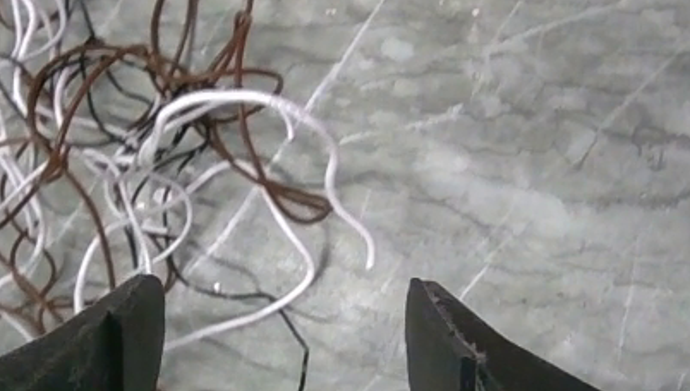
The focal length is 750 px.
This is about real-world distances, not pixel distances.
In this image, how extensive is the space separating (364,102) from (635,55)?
0.079 m

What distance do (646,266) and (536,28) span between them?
7.6cm

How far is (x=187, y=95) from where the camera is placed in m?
0.226

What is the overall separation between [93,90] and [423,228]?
0.128 metres

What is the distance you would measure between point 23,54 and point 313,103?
114mm

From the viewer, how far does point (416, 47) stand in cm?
22.8

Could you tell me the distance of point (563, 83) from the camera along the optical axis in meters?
0.217

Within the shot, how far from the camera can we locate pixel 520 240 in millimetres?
229

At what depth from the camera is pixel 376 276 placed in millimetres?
245

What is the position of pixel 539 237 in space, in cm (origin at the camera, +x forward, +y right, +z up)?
(22.7, 5.8, -1.3)

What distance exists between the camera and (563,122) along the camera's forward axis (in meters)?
0.219

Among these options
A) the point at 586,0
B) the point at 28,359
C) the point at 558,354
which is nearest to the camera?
the point at 28,359

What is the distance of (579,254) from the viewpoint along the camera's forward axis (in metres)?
0.225

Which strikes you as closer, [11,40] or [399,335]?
[399,335]

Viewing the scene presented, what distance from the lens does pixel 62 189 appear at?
278 millimetres

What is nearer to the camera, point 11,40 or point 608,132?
point 608,132

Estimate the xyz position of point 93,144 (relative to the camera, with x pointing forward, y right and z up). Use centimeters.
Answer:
(26.9, -9.2, 1.9)

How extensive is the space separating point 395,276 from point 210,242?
68mm

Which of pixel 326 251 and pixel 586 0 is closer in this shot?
pixel 586 0

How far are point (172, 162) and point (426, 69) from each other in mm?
95

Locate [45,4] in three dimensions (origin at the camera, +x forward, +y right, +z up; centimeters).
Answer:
(26.5, -10.9, 6.9)

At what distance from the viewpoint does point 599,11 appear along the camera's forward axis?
0.211 m

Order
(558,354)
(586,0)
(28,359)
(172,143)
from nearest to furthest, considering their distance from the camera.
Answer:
(28,359) < (586,0) < (558,354) < (172,143)
